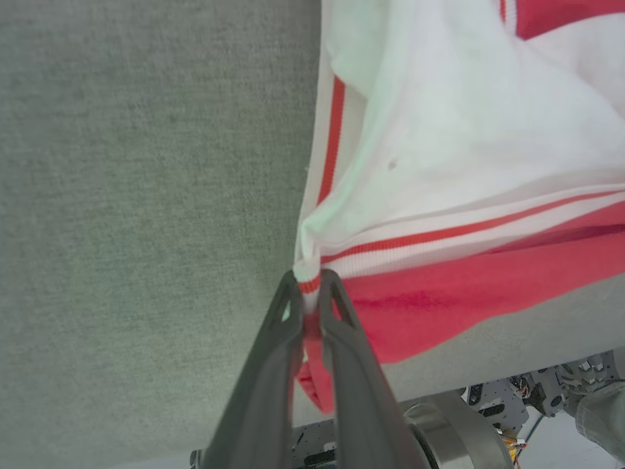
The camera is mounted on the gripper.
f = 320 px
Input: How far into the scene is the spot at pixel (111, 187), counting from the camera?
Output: 10 centimeters
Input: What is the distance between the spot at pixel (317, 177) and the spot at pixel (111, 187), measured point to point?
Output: 7 centimeters
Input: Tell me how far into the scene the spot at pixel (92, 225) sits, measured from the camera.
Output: 11 centimeters
